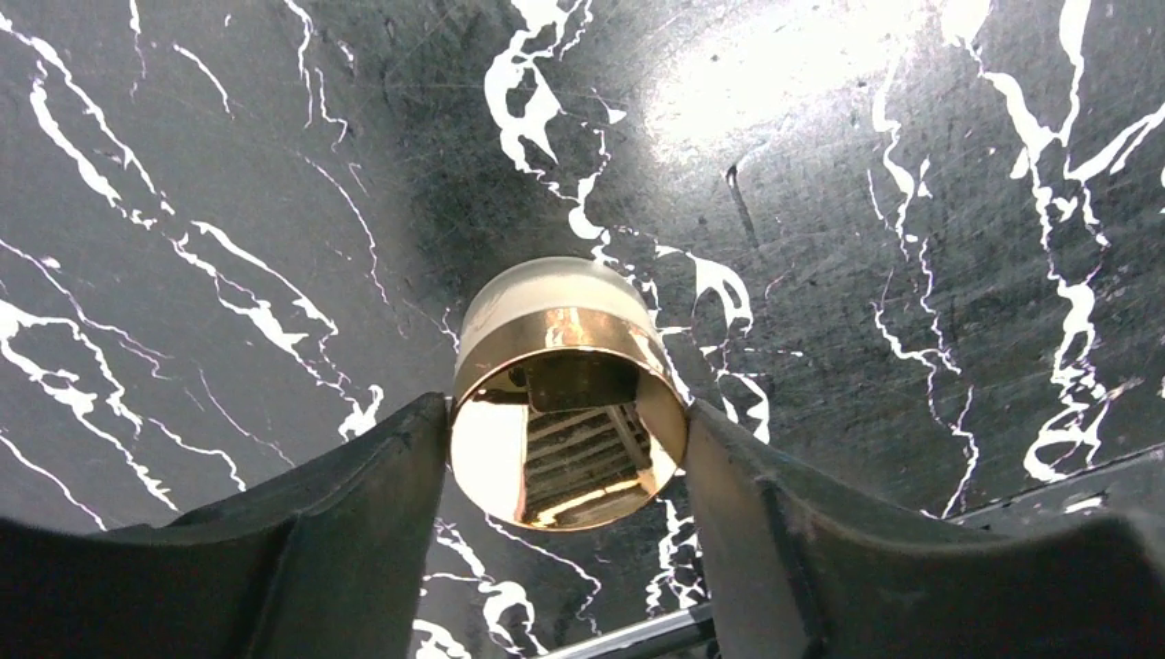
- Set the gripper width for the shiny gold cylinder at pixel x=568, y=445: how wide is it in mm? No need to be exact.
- 49 mm
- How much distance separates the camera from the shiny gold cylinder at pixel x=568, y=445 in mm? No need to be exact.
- 130 mm
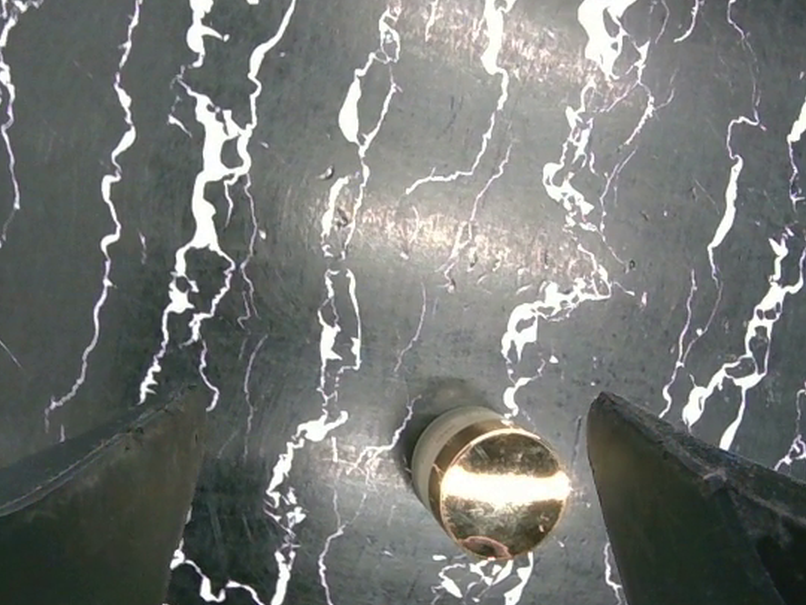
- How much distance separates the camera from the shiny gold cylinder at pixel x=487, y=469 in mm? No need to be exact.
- 257 mm
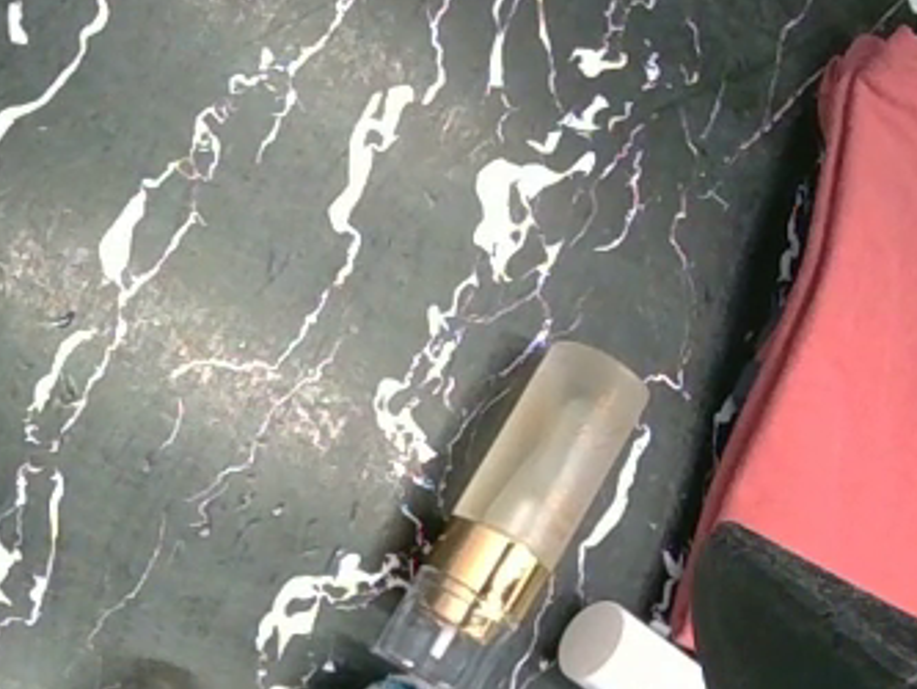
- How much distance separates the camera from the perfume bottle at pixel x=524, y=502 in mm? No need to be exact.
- 371 mm
